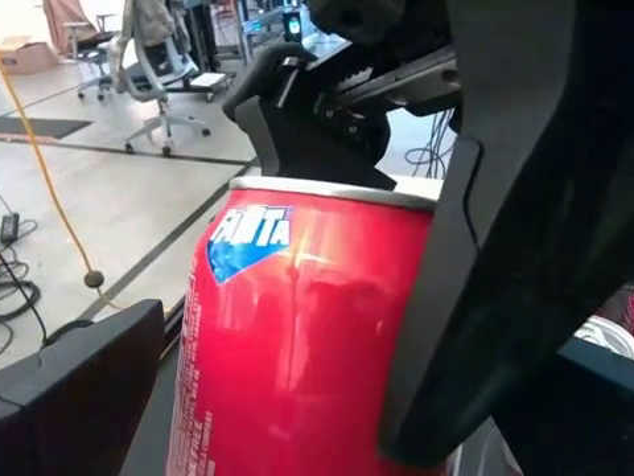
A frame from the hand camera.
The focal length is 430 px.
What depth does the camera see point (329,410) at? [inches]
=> 2.6 inches
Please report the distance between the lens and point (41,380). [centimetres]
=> 6.1 centimetres
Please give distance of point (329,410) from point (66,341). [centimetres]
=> 4.9 centimetres
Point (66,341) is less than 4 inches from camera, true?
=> Yes
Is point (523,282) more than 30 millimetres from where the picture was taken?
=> Yes
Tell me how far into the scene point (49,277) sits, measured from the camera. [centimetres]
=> 195.3 centimetres
